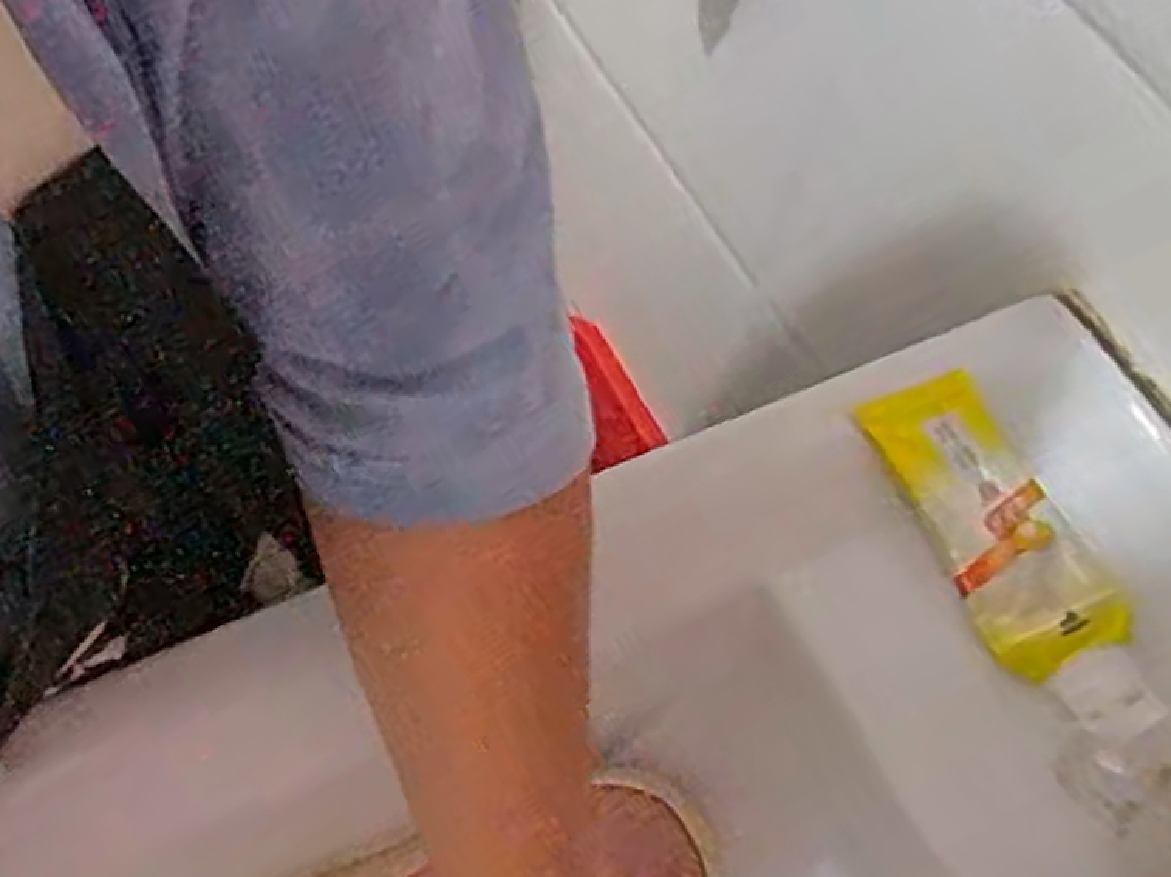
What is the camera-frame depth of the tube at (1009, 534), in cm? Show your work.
Opposite edges: (887, 393), (1138, 737)
Physical size across the view ≈ 16.4 cm
Size in the image = √((1138 - 887)² + (737 - 393)²) = 426 px
Focal length ≈ 1110 px
Depth = focal length · physical size / size in the image = 1110 · 16.4 / 426 = 42.7 cm
